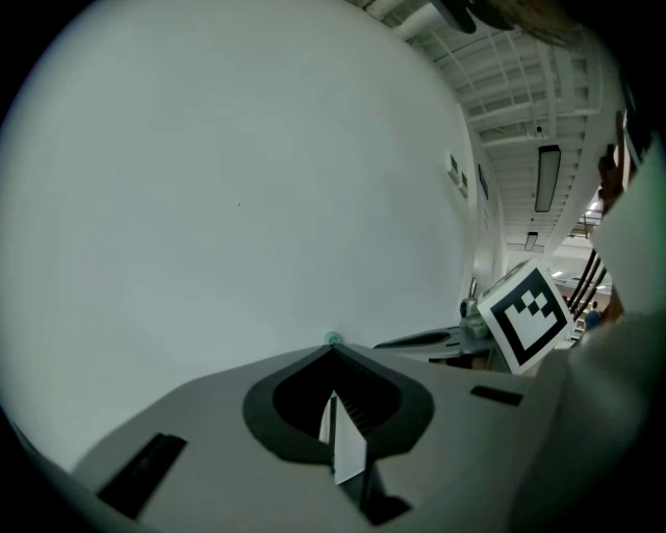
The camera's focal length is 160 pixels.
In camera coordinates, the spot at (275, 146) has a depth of 14.8 centimeters.
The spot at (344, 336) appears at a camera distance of 23.0 centimeters.
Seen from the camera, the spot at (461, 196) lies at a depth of 46.4 centimeters.
